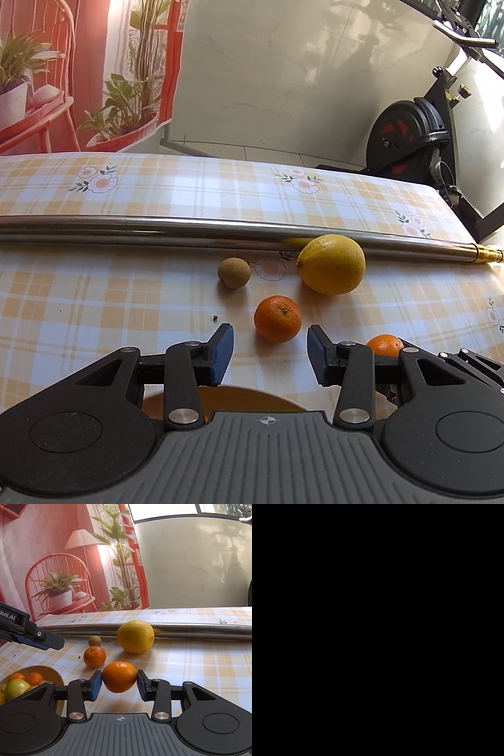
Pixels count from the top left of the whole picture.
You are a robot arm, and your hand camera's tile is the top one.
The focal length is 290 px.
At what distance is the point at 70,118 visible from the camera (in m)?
0.610

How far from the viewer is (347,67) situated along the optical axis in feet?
3.663

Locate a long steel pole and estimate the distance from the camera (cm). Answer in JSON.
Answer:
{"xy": [158, 232], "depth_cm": 25.6}

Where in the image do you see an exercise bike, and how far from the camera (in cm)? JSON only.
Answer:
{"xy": [410, 139], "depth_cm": 100.3}

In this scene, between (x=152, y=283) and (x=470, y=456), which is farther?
(x=152, y=283)

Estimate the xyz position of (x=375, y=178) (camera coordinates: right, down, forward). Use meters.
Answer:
(0.215, -0.131, 0.470)

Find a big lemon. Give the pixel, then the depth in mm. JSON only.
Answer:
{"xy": [331, 265], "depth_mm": 243}

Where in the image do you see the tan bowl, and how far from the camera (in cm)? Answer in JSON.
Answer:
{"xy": [243, 397], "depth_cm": 17.3}

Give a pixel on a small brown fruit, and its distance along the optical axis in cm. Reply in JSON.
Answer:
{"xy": [234, 272], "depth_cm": 24.6}

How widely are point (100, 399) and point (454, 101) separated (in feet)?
4.001

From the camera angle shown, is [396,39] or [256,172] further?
[396,39]

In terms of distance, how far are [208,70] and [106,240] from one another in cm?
111.7

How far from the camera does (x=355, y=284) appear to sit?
25.0cm

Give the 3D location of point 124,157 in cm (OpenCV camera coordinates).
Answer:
(-18.3, -13.5, 37.0)

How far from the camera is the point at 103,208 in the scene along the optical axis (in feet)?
0.961

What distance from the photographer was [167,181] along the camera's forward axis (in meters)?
0.345

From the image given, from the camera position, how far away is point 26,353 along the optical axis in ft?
0.565

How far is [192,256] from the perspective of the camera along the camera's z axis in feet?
0.896

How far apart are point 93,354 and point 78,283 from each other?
0.230 ft

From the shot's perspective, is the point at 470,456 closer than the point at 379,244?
Yes

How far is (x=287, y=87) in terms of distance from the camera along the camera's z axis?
1.176 meters

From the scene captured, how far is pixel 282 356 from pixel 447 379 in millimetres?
166
